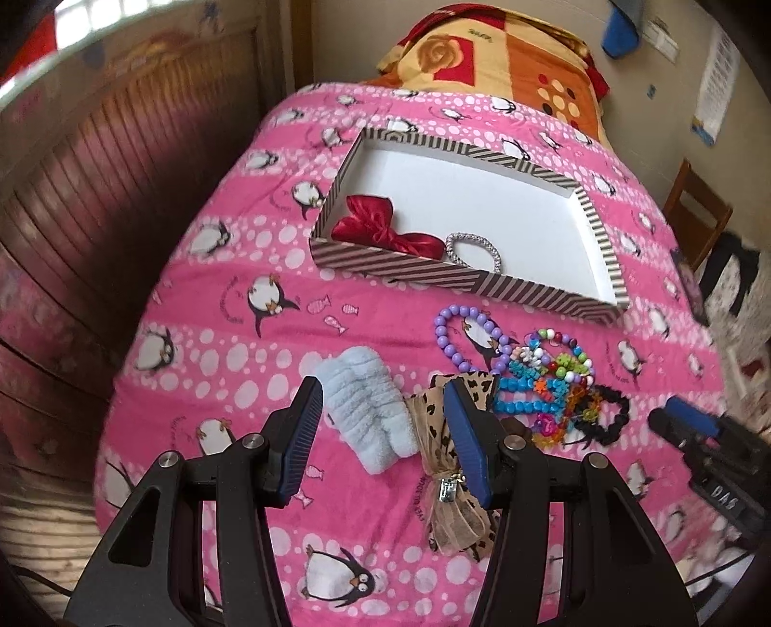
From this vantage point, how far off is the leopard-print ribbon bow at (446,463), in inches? 6.7 inches
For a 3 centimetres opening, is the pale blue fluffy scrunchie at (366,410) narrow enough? no
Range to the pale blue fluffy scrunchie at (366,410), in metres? 0.175 metres
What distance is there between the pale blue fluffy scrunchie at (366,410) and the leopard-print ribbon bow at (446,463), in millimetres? 62 millimetres
